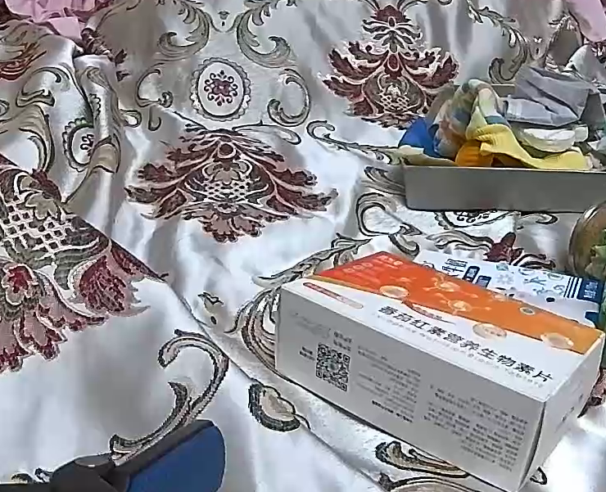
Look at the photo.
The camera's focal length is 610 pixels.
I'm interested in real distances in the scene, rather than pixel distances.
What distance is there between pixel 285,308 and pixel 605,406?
About 15.2 centimetres.
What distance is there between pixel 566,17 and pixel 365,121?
About 35.3 centimetres.
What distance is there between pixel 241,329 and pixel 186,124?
About 27.9 centimetres.
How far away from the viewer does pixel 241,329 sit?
About 30.6 centimetres.
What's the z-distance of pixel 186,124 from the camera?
About 53.0 centimetres.
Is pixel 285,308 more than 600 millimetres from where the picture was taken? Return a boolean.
False
